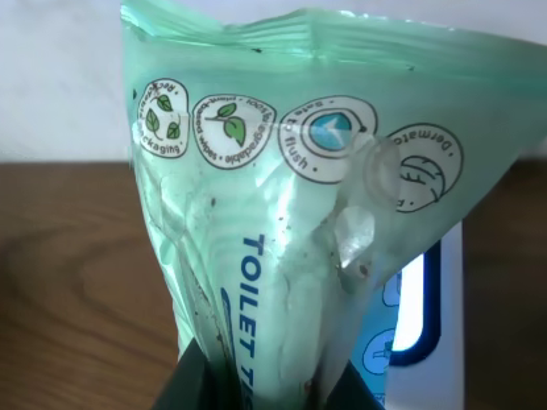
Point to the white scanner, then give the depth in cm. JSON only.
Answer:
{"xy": [431, 323], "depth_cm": 15.8}

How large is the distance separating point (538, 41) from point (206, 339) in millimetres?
192

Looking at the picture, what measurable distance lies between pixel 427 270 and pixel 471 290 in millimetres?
82

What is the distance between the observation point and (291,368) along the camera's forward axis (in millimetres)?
67

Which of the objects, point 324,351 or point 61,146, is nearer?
point 324,351

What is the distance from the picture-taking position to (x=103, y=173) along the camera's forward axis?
368mm

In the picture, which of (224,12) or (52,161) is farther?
(52,161)

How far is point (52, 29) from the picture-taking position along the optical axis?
0.25 meters

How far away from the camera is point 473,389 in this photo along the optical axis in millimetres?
204

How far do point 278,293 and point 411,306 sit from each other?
110 mm

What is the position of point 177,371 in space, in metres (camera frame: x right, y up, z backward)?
(-0.017, -0.030, -0.075)

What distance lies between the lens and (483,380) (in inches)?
8.08

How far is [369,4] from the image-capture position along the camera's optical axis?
0.19m

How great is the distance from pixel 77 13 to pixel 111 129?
104mm

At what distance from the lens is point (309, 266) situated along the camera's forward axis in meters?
0.07

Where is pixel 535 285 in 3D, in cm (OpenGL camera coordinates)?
(13.3, -4.1, -22.1)

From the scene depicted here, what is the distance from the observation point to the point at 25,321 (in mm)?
306

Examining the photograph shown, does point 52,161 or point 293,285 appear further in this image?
point 52,161
